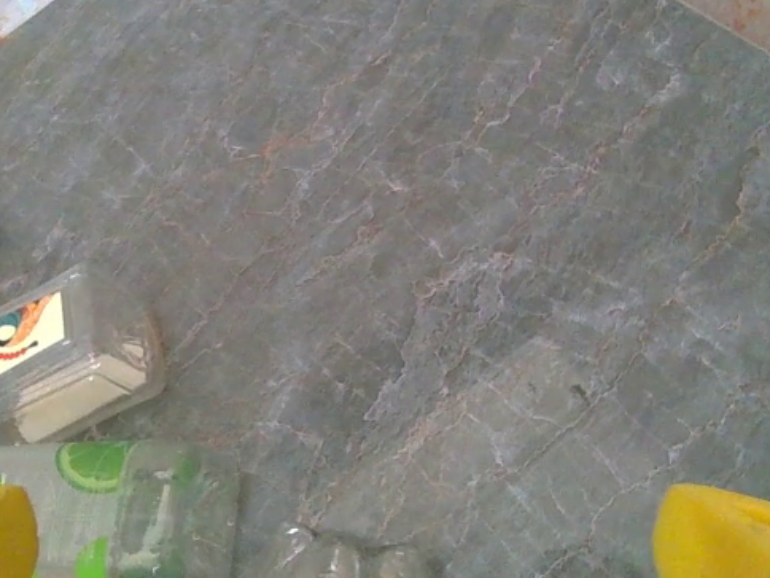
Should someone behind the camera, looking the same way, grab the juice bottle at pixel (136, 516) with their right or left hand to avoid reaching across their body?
left

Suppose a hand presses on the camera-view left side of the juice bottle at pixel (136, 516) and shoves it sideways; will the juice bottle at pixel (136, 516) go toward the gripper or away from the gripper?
toward the gripper

